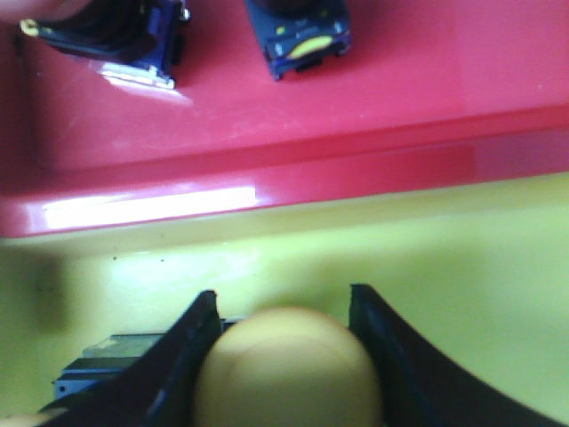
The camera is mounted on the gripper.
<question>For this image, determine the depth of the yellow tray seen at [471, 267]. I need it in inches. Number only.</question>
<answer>6.6</answer>
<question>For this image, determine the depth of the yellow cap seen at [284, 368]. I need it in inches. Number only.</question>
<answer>3.6</answer>
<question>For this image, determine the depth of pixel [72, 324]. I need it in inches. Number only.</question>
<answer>7.1</answer>
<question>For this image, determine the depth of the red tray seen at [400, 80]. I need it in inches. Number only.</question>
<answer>6.6</answer>
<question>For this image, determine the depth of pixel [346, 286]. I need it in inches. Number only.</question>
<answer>6.7</answer>
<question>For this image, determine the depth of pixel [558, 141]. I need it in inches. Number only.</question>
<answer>5.2</answer>
